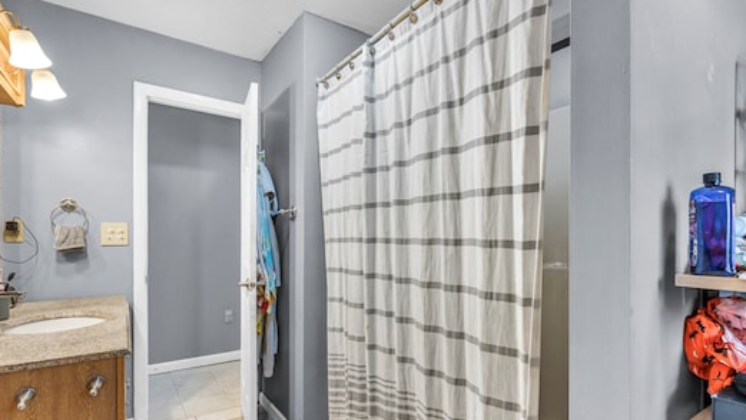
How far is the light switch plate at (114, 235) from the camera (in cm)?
238.5
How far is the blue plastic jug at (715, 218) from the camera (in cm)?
87.1
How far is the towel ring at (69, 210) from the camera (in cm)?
225.2
